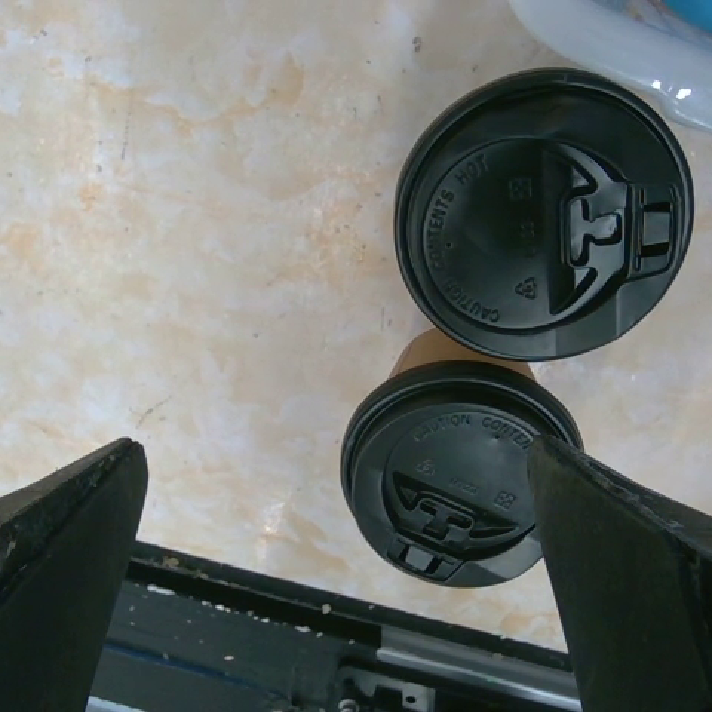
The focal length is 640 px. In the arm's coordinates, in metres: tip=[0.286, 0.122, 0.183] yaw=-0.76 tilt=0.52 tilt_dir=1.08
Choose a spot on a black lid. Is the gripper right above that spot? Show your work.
Black lid: at (548, 186)
Where the gripper would land: (395, 277)
Error right in the picture ≈ 0.050 m
Error up in the picture ≈ 0.055 m
Picture right, in the arm's axes = (cos(yaw), sin(yaw)) = (cos(-0.76), sin(-0.76)) = (0.725, -0.689)
Picture up, in the arm's axes = (-sin(yaw), cos(yaw)) = (0.689, 0.725)
Move = error right × picture right + error up × picture up = 0.050 × (0.725, -0.689) + 0.055 × (0.689, 0.725) = (0.074, 0.005) m
New position = tip + move = (0.286, 0.122) + (0.074, 0.005) = (0.360, 0.127) m
Length of the move = √(0.074² + 0.005²) = 0.074 m
Lined up (within 0.02 m)? 0.074 ≥ 0.02, so no
